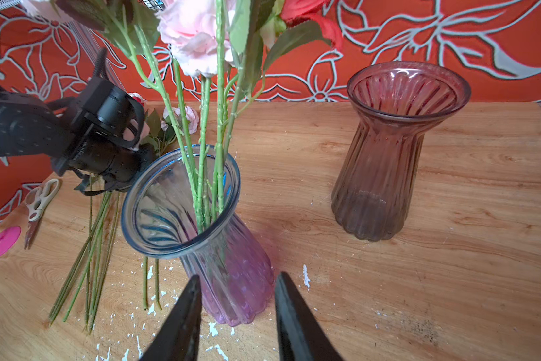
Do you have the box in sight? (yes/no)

no

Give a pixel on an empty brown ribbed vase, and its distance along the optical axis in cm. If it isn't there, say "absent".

(385, 158), 24.0cm

